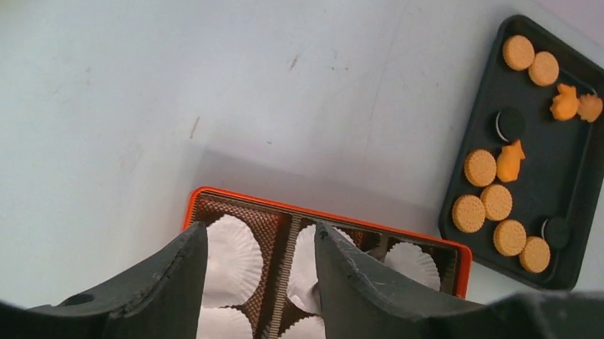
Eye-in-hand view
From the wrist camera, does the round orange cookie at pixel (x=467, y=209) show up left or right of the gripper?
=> right
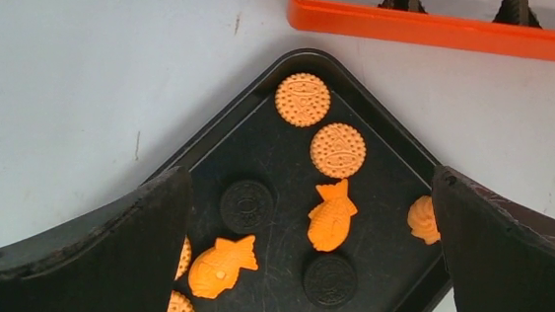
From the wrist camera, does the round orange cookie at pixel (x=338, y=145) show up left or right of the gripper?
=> right
